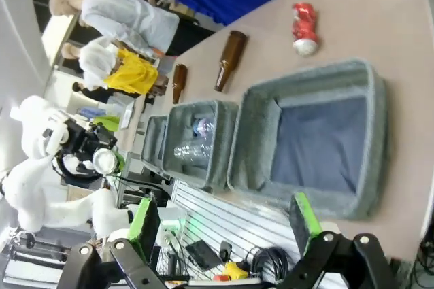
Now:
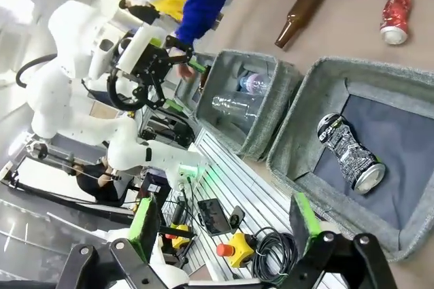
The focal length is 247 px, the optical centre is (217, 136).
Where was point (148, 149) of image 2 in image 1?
[129, 211]
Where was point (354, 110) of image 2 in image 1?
[288, 120]
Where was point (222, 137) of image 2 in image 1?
[189, 178]
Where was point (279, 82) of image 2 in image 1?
[222, 118]
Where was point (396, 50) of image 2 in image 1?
[310, 59]
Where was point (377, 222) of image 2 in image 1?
[334, 195]
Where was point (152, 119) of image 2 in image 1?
[127, 193]
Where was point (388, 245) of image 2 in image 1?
[348, 208]
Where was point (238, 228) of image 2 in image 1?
[229, 260]
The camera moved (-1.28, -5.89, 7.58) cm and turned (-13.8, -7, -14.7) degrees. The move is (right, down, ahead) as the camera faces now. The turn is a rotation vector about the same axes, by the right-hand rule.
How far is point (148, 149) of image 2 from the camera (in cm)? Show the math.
Same point in image 1: (129, 211)
Lens distortion: too large to triangulate
Depth ≈ 99.8 cm
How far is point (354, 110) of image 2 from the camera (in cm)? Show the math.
Same point in image 1: (288, 120)
Lens distortion: too large to triangulate
Depth ≈ 38.5 cm
